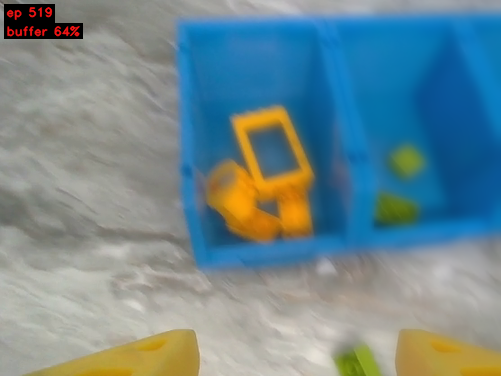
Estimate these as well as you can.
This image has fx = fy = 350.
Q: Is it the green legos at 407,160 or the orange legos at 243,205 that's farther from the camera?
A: green legos
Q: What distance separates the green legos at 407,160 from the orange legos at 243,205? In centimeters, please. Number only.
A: 20.4
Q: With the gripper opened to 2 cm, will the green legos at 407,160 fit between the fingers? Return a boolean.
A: false
